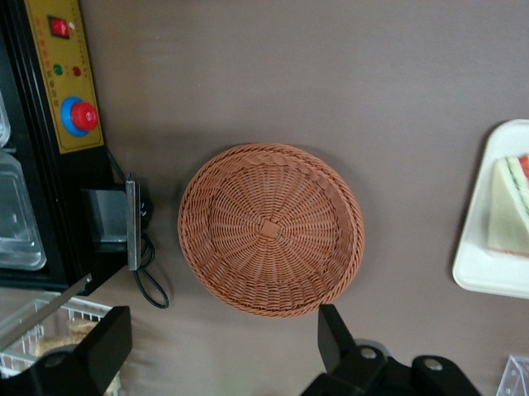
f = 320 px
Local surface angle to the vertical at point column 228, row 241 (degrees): 89
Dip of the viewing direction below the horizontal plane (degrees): 69
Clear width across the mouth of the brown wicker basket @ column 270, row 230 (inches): 10.7
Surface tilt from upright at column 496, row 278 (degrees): 89
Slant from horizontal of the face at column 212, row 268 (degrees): 54
